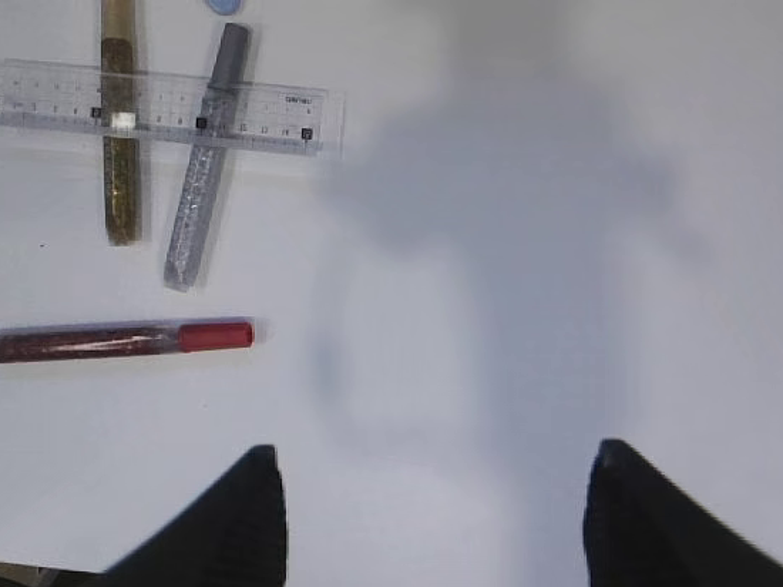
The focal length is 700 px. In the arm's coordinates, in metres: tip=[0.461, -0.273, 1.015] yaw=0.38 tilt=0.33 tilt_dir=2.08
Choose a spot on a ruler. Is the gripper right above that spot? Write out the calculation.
Ruler: at (286, 120)
Going straight down, the gripper lands at: (444, 321)
Offset right in the picture ≈ -0.077 m
Offset up in the picture ≈ 0.099 m
Picture right, in the arm's axes = (cos(yaw), sin(yaw)) = (cos(0.38), sin(0.38)) = (0.929, 0.371)
Picture up, in the arm's axes = (-sin(yaw), cos(yaw)) = (-0.371, 0.929)
Move = offset right · picture right + offset up · picture up = -0.077 · (0.929, 0.371) + 0.099 · (-0.371, 0.929) = (-0.108, 0.063) m
Target = tip + move = (0.461, -0.273) + (-0.108, 0.063) = (0.353, -0.210) m
Length of the move = √((-0.108)² + 0.063²) = 0.125 m
Lined up (within 0.02 m)? 0.125 ≥ 0.02, so no
